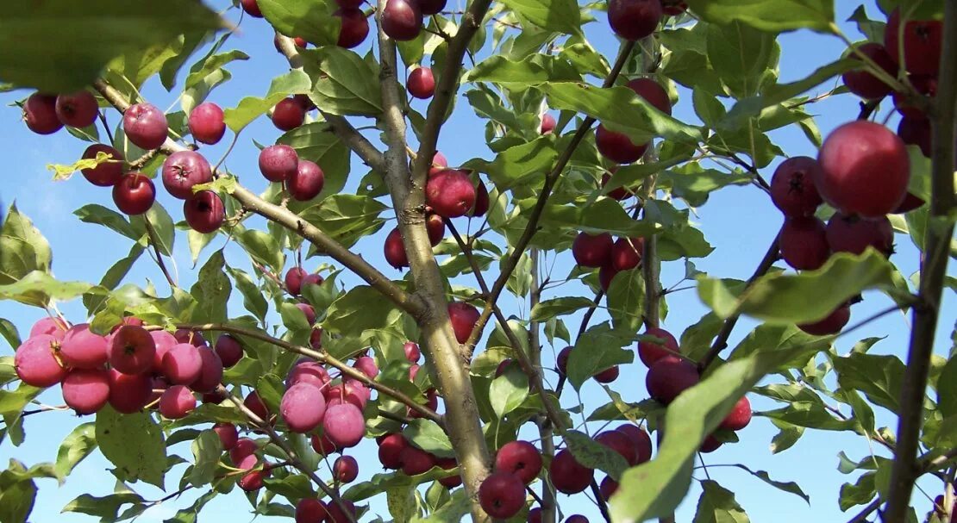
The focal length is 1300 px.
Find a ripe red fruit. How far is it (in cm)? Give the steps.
Pixel: (863, 169)
Edges: (845, 123), (881, 215)
Apparent span = sqrt((881 - 845)**2 + (215 - 123)**2) = 99 px
True span ~ 3.5 cm
Distance = focal length * true span / apparent span = 1300 * 3.5 / 99 = 46.0 cm
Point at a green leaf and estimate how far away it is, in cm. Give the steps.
Pixel: (801, 289)
Edges: (709, 306), (893, 270)
Apparent span = sqrt((893 - 709)**2 + (306 - 270)**2) = 187 px
True span ~ 6.2 cm
Distance = focal length * true span / apparent span = 1300 * 6.2 / 187 = 43.1 cm
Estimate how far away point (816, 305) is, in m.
0.42
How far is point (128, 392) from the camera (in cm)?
68.2
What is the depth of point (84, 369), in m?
0.68
